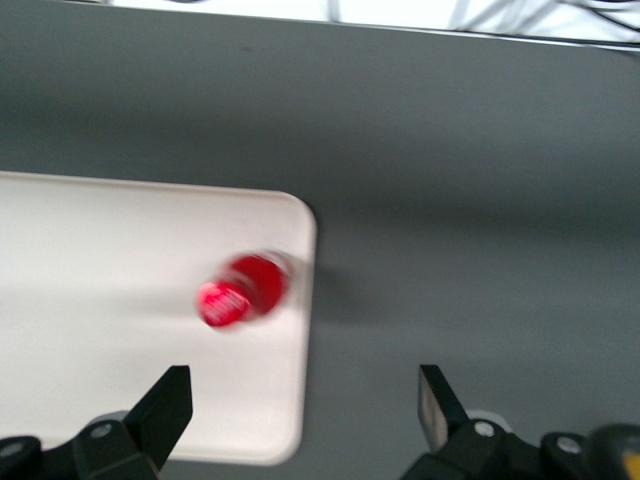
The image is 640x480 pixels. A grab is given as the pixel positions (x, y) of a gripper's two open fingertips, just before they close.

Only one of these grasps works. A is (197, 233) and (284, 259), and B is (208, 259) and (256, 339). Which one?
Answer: B

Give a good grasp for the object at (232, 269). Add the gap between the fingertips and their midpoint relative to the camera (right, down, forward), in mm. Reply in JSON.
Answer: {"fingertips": [[194, 276], [282, 304]], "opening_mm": 76, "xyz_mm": [-70, 40, 315]}

